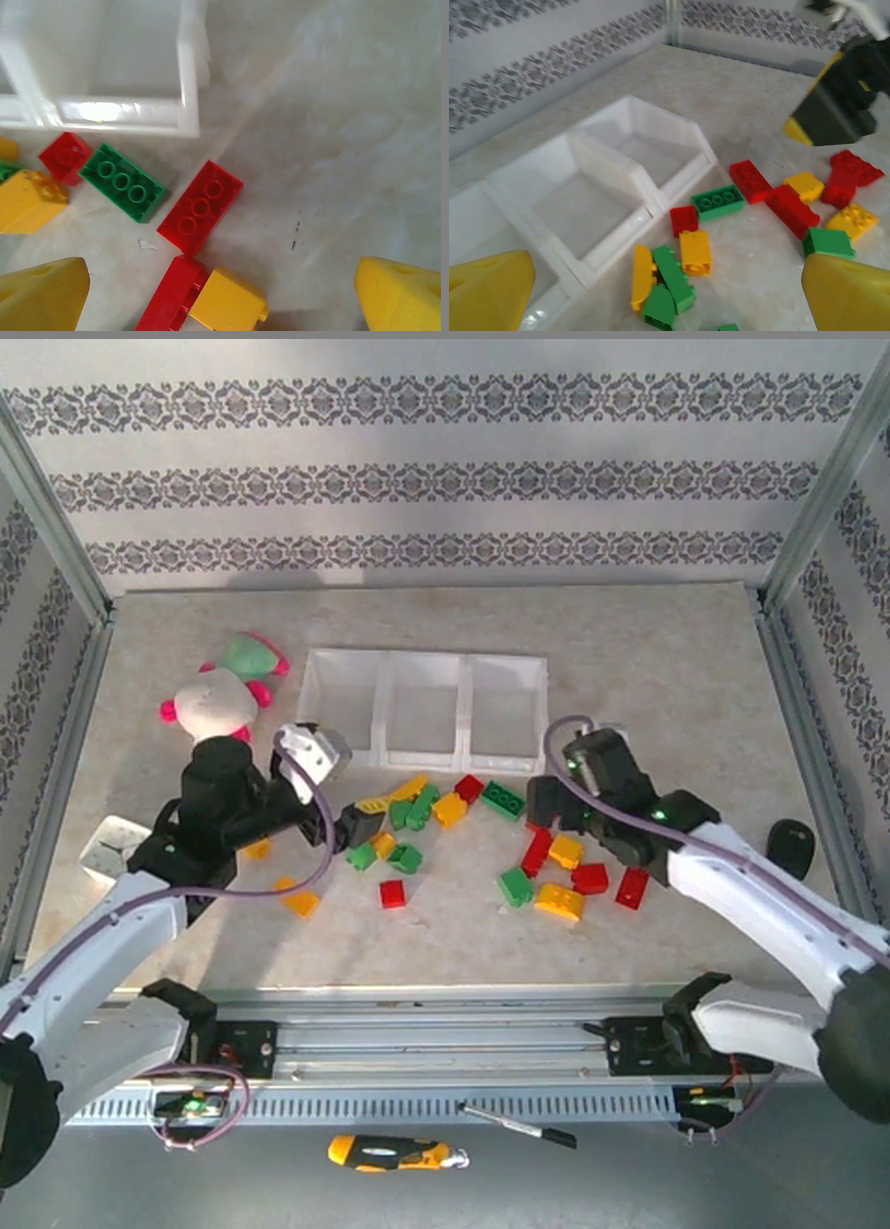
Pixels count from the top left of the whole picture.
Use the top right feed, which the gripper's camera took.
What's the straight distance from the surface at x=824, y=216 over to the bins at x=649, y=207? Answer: About 229 mm, straight-line.
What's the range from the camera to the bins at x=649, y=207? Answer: I'd say 324 mm.
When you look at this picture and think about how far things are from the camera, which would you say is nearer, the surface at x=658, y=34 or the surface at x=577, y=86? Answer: It looks like the surface at x=577, y=86 is nearer.
